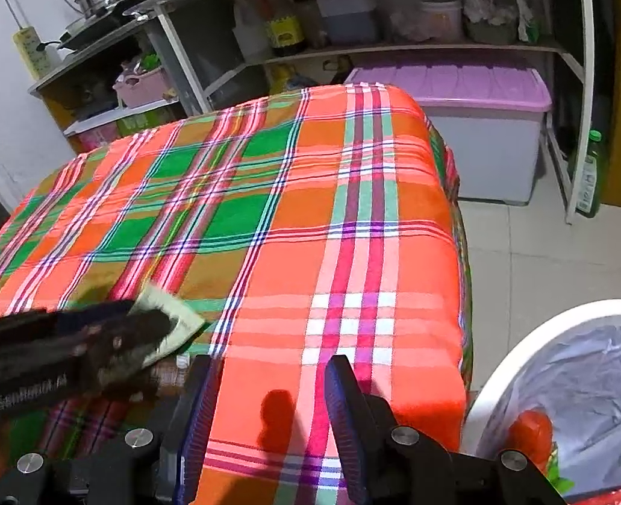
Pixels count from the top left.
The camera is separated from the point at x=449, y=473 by 64 mm.
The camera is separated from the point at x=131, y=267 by 260 mm.
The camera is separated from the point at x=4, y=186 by 1053 mm.
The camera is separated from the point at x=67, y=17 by 1102 mm.
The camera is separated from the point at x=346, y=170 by 272 mm.
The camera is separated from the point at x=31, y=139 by 1098 mm.
